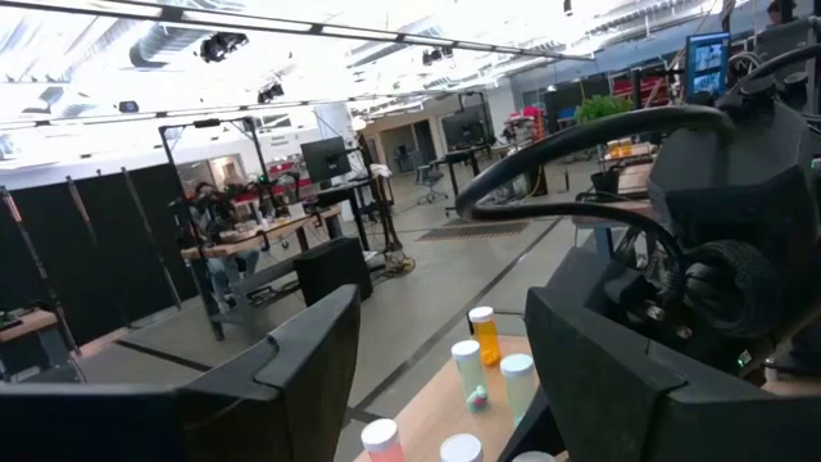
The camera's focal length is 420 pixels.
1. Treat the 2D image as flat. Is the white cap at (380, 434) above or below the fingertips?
below
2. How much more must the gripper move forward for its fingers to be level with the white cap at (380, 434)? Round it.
13 centimetres
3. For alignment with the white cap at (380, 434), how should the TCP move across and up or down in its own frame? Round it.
3 centimetres to the left, then 17 centimetres down
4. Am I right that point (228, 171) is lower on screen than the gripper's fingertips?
no
